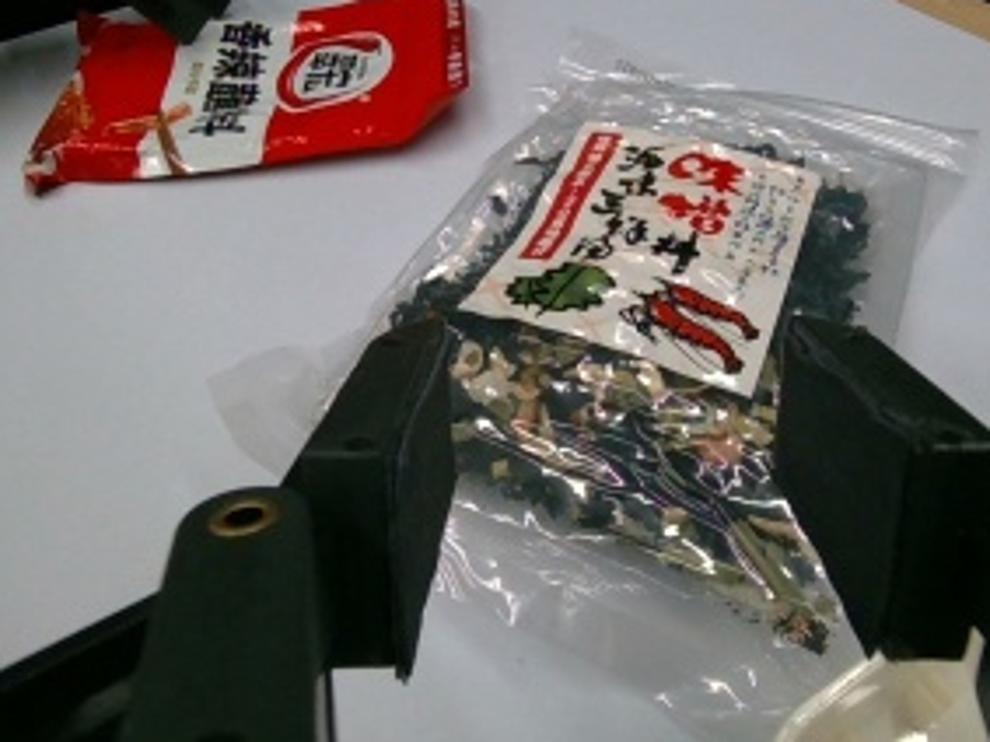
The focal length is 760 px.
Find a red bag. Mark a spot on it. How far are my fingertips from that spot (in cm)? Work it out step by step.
Where the fingertips would meet: pixel (611, 366), depth ≈ 11.2 cm
Red bag: pixel (323, 85), depth ≈ 38.8 cm
Ahead = object depth − fingertip depth = 38.8 − 11.2 = 27.6 cm
Right of the fingertips ≈ -12.5 cm
Down from the fingertips ≈ -12.7 cm
Straight-line distance = √(ahead² + right² + down²) = √(27.6² + (-12.5)² + (-12.7)²) = 32.9 cm
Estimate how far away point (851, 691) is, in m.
0.143
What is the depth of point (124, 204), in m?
0.346
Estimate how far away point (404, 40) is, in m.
0.413
